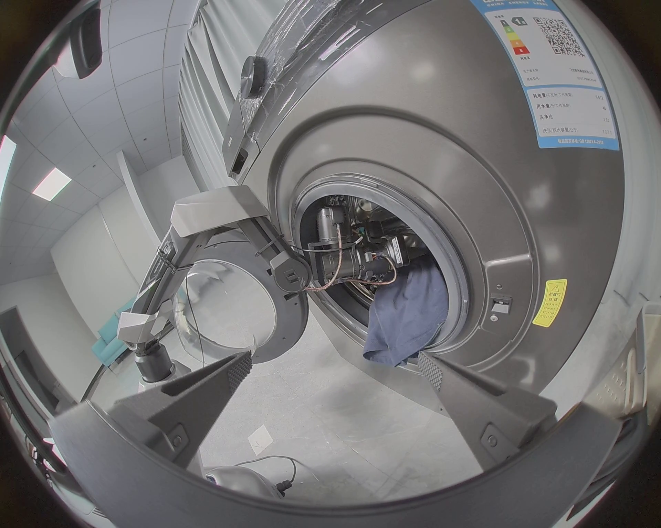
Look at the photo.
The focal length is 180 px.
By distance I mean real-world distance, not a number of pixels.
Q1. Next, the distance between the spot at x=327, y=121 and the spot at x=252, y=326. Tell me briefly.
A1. Looks like 50.1 centimeters.

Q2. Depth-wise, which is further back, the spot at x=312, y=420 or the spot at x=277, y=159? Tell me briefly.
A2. Probably the spot at x=312, y=420.

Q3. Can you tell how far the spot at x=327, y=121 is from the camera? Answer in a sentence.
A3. The depth is 15.3 centimeters.

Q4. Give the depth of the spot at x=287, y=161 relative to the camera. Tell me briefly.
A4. About 23.9 centimeters.

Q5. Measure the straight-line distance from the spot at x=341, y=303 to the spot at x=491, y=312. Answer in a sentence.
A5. They're about 31.0 centimeters apart.

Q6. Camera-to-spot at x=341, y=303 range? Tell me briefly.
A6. Maybe 41.7 centimeters.

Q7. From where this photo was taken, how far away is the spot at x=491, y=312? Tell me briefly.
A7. Depth: 14.6 centimeters.

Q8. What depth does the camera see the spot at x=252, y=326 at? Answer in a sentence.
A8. It's roughly 46.7 centimeters from the lens.

